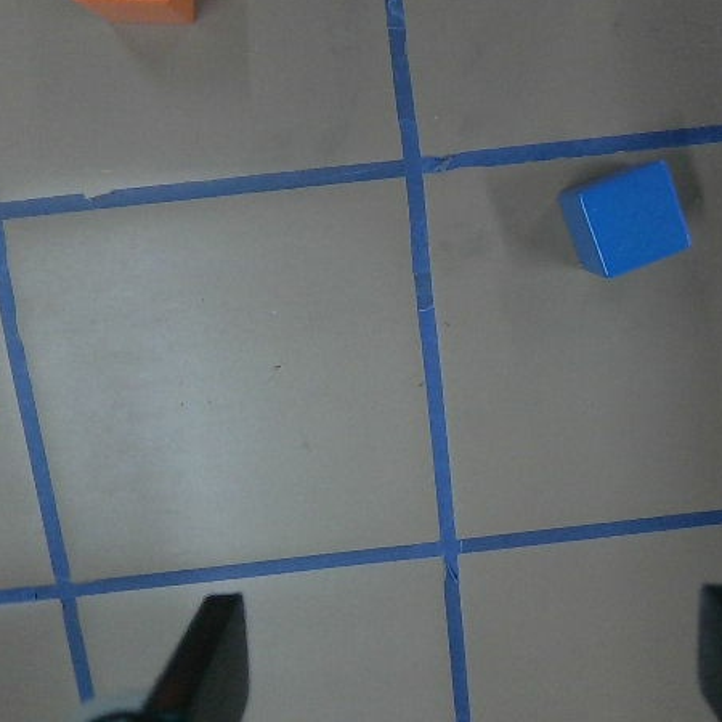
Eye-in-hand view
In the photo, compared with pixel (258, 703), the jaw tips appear higher.
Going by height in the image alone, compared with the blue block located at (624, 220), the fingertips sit lower.
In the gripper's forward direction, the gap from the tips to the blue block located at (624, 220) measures 246 mm.
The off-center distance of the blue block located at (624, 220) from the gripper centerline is 100 mm right.
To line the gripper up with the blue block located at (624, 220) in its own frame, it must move 93 mm up.
